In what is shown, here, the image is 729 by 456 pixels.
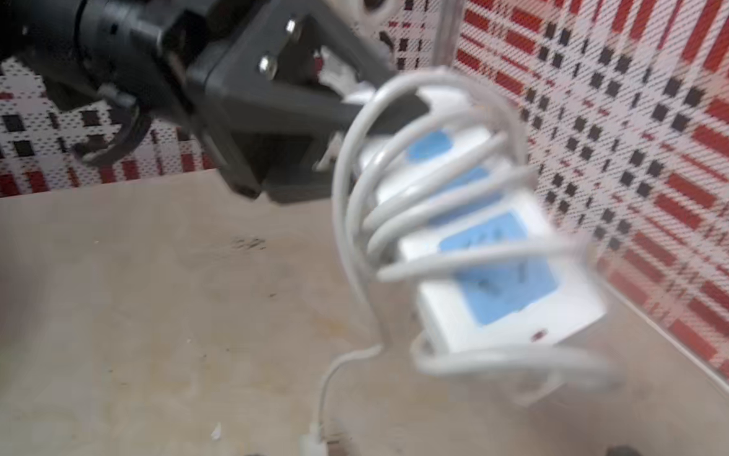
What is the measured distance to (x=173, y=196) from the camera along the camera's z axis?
0.651 m

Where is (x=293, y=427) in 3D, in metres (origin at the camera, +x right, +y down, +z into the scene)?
(-0.063, 0.176, 0.399)

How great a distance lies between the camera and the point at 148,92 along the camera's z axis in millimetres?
210

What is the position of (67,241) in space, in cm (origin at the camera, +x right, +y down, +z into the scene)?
(-34.3, 1.8, 55.9)

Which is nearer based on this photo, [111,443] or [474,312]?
[474,312]

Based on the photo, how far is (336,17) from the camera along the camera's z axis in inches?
7.39

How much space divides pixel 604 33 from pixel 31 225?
2.607ft

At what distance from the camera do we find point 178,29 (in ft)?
0.562

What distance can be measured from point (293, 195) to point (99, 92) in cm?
9.7

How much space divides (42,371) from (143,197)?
0.875ft

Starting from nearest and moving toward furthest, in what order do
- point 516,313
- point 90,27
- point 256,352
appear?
point 516,313 → point 90,27 → point 256,352

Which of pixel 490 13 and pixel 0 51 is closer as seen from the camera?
pixel 0 51

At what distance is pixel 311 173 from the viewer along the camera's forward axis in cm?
22.1

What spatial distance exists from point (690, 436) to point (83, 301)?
2.258ft

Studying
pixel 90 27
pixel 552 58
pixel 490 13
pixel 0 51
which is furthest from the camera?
pixel 490 13

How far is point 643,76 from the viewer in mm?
544

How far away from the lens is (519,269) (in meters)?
0.136

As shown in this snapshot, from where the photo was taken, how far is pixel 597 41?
59.4cm

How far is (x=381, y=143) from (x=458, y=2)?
29.65 inches

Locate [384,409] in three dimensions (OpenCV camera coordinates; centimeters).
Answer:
(2.3, 17.3, 41.9)

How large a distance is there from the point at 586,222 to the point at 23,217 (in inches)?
31.52

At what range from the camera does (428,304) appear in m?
0.137

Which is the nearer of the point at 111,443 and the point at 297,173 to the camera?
the point at 297,173
